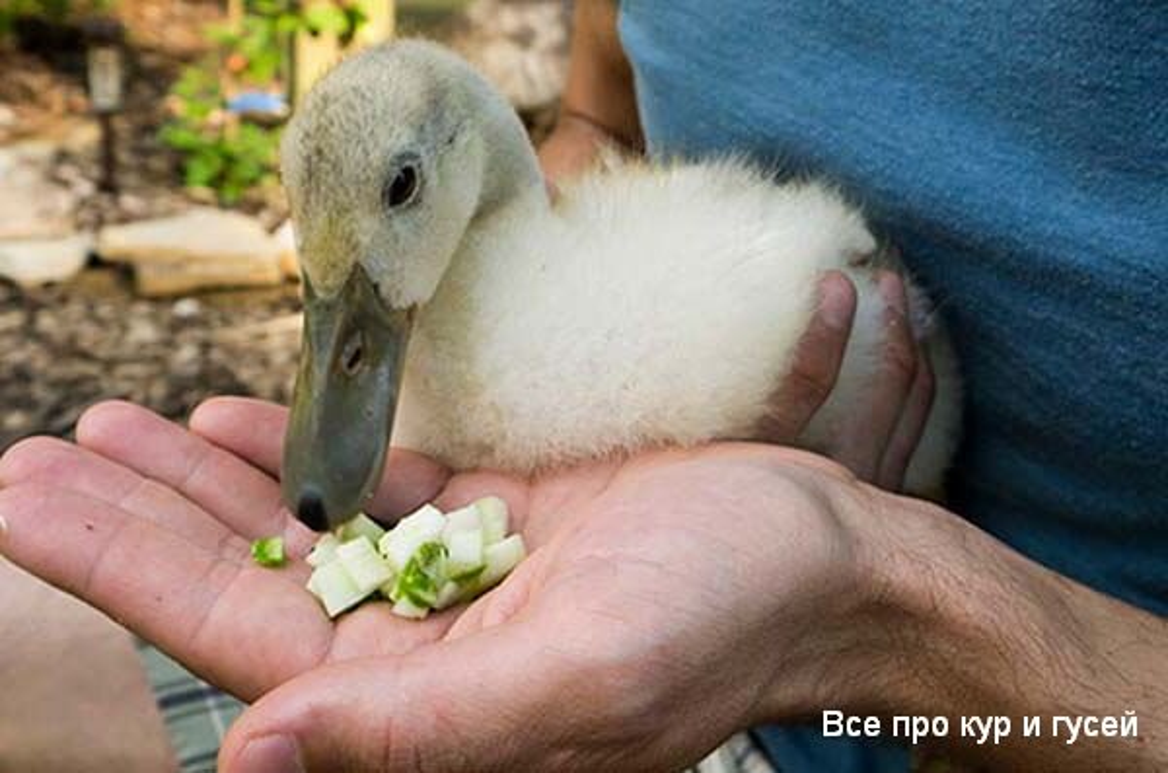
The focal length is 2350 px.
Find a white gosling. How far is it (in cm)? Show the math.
Location: (575, 275)
Edge pixels: (283, 170), (954, 415)
Size in pixels = √((954 − 283)² + (415 − 170)²) = 714 px
Actual size ≈ 18.0 cm
Distance = focal length × actual size / size in pixels = 2350 × 18.0 / 714 = 59.2 cm
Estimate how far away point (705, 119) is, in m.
0.663
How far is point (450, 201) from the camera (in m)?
0.609
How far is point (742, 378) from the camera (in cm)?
57.5
